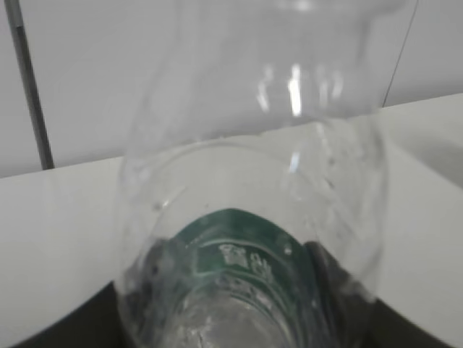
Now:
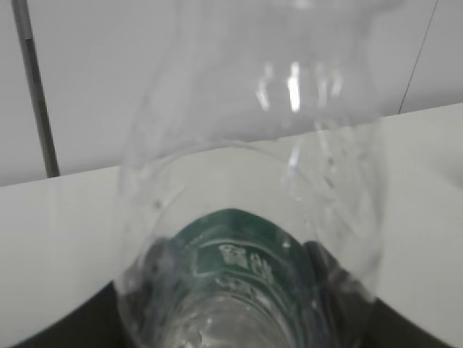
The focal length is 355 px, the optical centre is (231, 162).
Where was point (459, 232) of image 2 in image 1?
[429, 224]
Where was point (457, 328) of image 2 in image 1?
[420, 313]
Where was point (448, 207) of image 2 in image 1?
[420, 201]
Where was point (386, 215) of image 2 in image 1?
[362, 209]
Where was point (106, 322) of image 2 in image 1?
on the gripper
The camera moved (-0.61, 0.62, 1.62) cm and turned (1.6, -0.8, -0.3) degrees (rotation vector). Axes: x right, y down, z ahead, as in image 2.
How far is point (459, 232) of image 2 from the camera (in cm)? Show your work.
In image 1: (429, 224)
Lens distortion: small
Without the rotation = (429, 224) rotated by (-1.6, 0.8, 0.3) degrees = (436, 236)
Shift in x = 436 - 459 = -23 px
Pixels from centre = 436 - 231 = 205 px
Depth = (focal length * move right - pixels from centre * move ahead) / shift = (355 * (-0.61) - 205 * 1.62) / (-23) = (-216.55 - 332.1) / (-23) = -548.65 / (-23) = 23.9 cm
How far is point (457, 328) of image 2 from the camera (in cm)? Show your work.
In image 1: (420, 313)
Lens distortion: small
Without the rotation = (420, 313) rotated by (-1.6, 0.8, 0.3) degrees = (428, 327)
Shift in x = 428 - 457 = -29 px
Pixels from centre = 428 - 231 = 197 px
Depth = (focal length * move right - pixels from centre * move ahead) / shift = (355 * (-0.61) - 197 * 1.62) / (-29) = (-216.55 - 319.14) / (-29) = -535.69 / (-29) = 18.5 cm
